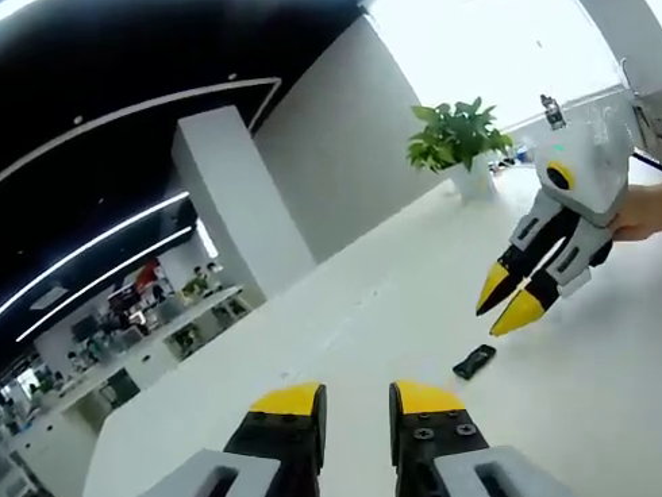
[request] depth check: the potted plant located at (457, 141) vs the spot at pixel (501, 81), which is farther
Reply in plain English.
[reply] When the potted plant located at (457, 141) and the spot at pixel (501, 81) are compared by camera distance, the farther is the spot at pixel (501, 81).
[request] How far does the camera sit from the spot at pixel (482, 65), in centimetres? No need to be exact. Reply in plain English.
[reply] The distance from the camera to the spot at pixel (482, 65) is 173 centimetres.
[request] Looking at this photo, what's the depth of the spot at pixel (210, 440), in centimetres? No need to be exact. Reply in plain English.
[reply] The distance from the camera to the spot at pixel (210, 440) is 30 centimetres.
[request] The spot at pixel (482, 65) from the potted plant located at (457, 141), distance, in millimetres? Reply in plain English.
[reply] The 3D distance between the spot at pixel (482, 65) and the potted plant located at (457, 141) comes to 1663 millimetres.
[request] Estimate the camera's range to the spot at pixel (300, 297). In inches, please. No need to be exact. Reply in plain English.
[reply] The spot at pixel (300, 297) lies at roughly 33 inches from the camera.
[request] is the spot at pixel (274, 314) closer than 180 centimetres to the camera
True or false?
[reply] true
